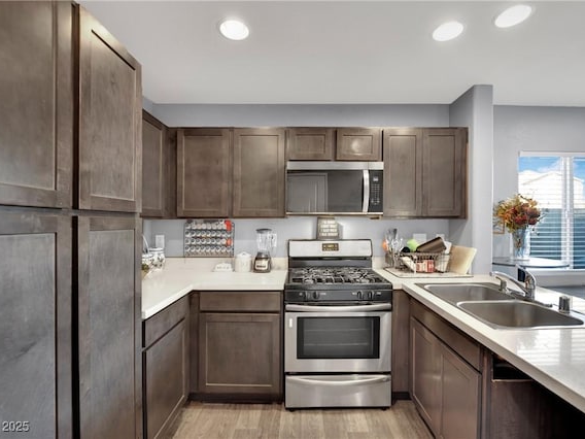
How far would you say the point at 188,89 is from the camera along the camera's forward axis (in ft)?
9.05

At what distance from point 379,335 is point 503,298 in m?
0.84

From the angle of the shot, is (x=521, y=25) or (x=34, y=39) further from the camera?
(x=521, y=25)

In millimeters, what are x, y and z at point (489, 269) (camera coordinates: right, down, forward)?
(1642, 416, 2703)

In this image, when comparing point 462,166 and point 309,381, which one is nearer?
point 309,381

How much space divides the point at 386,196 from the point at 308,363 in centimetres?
148

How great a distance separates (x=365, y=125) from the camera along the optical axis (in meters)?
3.10

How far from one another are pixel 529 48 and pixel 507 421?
84.2 inches

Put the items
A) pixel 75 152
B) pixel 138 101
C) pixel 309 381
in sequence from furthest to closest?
pixel 309 381 > pixel 138 101 > pixel 75 152

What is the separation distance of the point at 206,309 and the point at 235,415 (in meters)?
0.76

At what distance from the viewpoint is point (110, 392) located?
1292 mm

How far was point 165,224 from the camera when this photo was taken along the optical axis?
3147mm

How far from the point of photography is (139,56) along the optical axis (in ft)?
7.25

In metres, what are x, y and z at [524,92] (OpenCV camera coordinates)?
(1.99, -1.09, 2.78)

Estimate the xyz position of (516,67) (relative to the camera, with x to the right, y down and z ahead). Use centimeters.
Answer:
(160, -108, 231)

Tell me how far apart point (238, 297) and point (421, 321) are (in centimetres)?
127

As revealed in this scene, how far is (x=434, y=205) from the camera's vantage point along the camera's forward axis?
2.81m

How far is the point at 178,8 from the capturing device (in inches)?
67.1

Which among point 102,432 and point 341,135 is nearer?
point 102,432

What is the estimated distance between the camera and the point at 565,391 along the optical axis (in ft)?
3.08

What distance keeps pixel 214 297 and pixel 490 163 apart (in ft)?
7.99

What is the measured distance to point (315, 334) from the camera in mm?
2369

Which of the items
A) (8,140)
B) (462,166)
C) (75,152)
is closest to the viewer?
(8,140)
